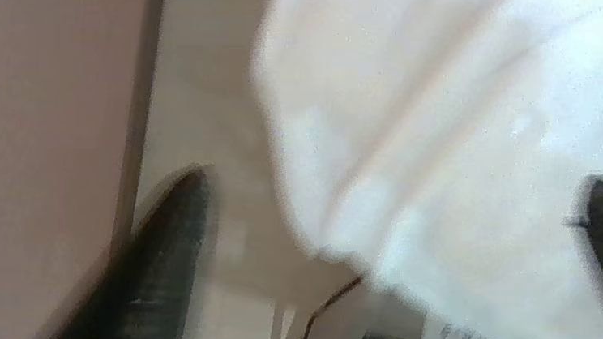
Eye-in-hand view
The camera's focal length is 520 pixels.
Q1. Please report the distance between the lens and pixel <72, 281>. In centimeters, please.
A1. Somewhere near 105.6 cm.

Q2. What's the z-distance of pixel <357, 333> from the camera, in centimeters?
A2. 73.1 cm, roughly.

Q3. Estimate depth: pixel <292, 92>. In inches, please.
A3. Looks like 14.0 in.

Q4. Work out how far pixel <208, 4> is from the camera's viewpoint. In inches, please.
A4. 44.4 in.

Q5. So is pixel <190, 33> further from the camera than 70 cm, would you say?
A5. yes

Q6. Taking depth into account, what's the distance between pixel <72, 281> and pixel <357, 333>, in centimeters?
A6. Close to 61.5 cm.

